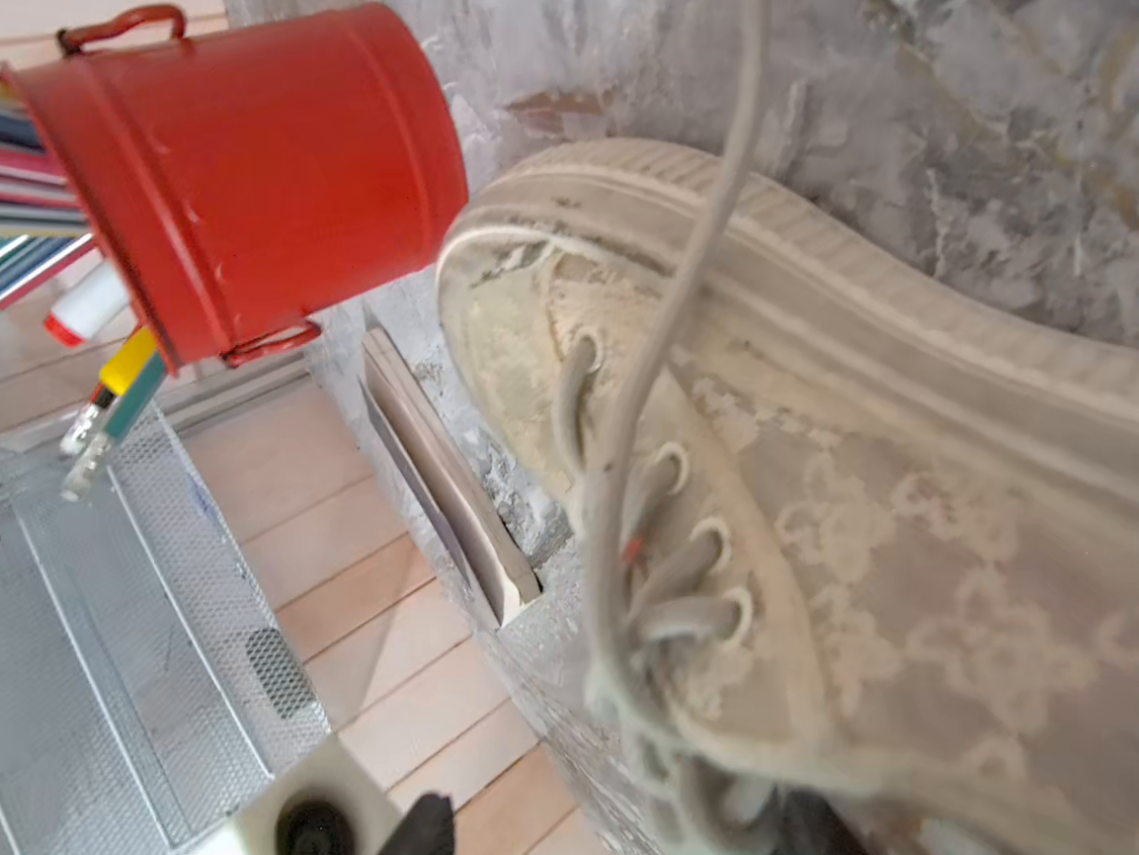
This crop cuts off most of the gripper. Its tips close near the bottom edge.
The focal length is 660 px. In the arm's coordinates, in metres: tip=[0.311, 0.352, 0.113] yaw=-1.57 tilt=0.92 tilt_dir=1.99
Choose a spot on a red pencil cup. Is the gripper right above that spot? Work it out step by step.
Red pencil cup: pixel (261, 154)
Going straight down, the gripper lands at: (980, 491)
Gap right in the image ~ -0.211 m
Gap up in the image ~ 0.017 m
Image right, in the arm's axes = (cos(yaw), sin(yaw)) = (cos(-1.57), sin(-1.57)) = (0.001, -1.000)
Image up, in the arm's axes = (-sin(yaw), cos(yaw)) = (1.000, 0.001)
Move = gap right * image right + gap up * image up = -0.211 * (0.001, -1.000) + 0.017 * (1.000, 0.001) = (0.017, 0.211) m
Goal = tip + move = (0.311, 0.352) + (0.017, 0.211) = (0.328, 0.563) m
Length of the move = sqrt(0.017**2 + 0.211**2) = 0.212 m
Lined up (within 0.02 m)? 0.212 >= 0.02, so no
